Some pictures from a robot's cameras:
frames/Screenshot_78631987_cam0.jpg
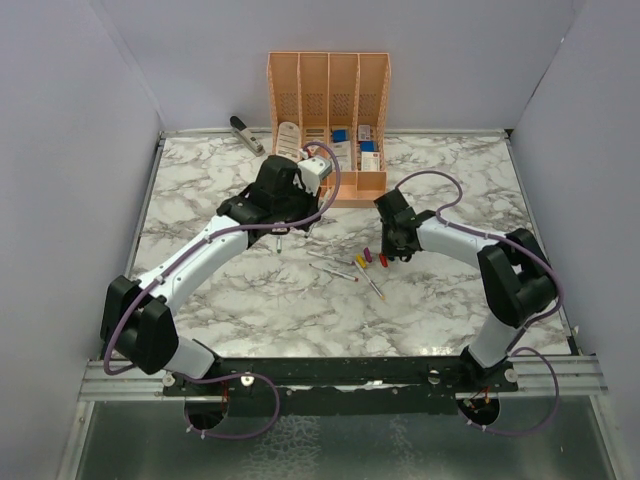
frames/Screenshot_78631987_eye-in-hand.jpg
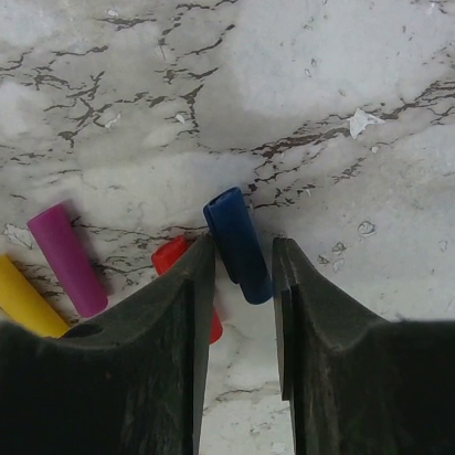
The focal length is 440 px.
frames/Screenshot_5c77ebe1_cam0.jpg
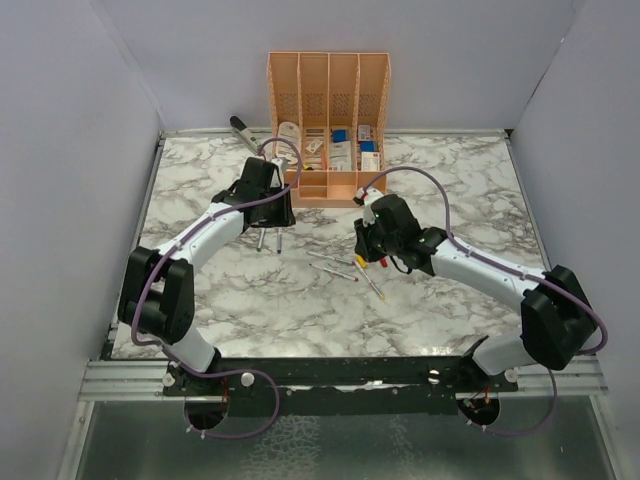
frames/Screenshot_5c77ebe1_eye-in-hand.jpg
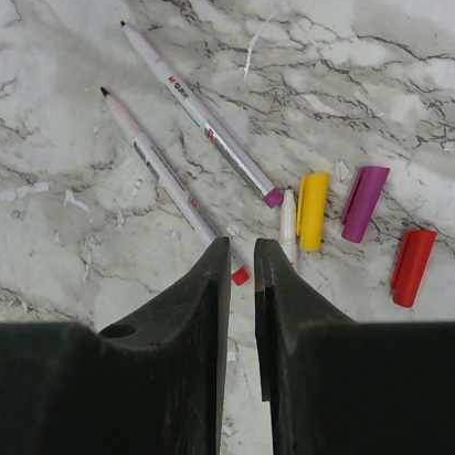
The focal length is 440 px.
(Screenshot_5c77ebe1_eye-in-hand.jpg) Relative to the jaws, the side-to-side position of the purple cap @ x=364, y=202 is 59 millimeters to the right.
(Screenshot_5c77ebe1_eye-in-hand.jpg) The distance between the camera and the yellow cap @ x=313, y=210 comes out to 225 millimeters.
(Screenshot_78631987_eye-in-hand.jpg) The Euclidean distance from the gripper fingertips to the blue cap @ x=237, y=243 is 6 millimeters.
